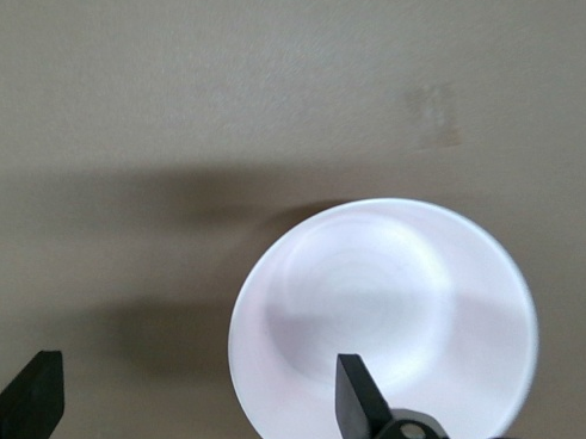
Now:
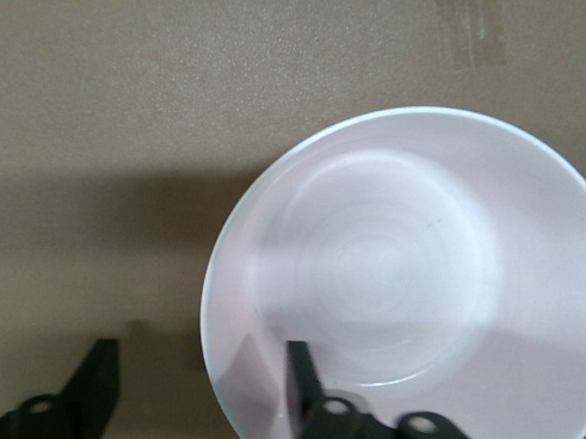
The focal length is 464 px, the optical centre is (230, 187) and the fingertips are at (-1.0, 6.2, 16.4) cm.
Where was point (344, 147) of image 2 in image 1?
[338, 213]
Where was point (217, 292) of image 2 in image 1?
[243, 310]
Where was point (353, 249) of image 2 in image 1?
[343, 285]
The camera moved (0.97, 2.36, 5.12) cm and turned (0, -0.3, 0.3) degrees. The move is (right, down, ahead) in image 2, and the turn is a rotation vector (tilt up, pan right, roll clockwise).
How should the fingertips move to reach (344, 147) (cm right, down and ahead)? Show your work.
In image 1: (338, 213)
Lens distortion: small
Without the rotation = (338, 213) rotated by (0, 0.3, -0.3) degrees = (341, 212)
Parallax in y = 212 − 147 = 65 px
Pixels from centre = 212 − 187 = 25 px
Depth = (focal length × move down − pixels from centre × move ahead) / parallax = (464 × 2.36 − 25 × 5.12) / 65 = (1095.04 − 128) / 65 = 967.04 / 65 = 14.9 cm
Right of the camera = (x − centre x) × depth / focal length = (344 − 230) × 14.9 / 464 = 3.7 cm
Down from the camera = (y − centre y) × depth / focal length = (147 − 187) × 14.9 / 464 = -1.3 cm
From the fingertips = (right, down, depth) − fingertips = (3.7, -1.3, 14.9) − (-1.0, 6.2, 16.4) = (4.7, -7.5, -1.5) cm
Would the fingertips close on that exact spot? no
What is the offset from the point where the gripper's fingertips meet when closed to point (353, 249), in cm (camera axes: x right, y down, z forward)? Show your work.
In image 1: (343, 285)
Lens distortion: small
Without the rotation = (343, 285) rotated by (0, 0.3, -0.3) degrees = (346, 285)
Parallax in y = 285 − 249 = 36 px
Pixels from centre = 285 − 187 = 98 px
Depth = (focal length × move down − pixels from centre × move ahead) / parallax = (464 × 2.36 − 98 × 5.12) / 36 = (1095.04 − 501.76) / 36 = 593.28 / 36 = 16.5 cm
Right of the camera = (x − centre x) × depth / focal length = (353 − 230) × 16.5 / 464 = 4.4 cm
Down from the camera = (y − centre y) × depth / focal length = (249 − 187) × 16.5 / 464 = 2.2 cm
From the fingertips = (right, down, depth) − fingertips = (4.4, 2.2, 16.5) − (-1.0, 6.2, 16.4) = (5.4, -4.0, 0.1) cm
Would the fingertips close on that exact spot? no
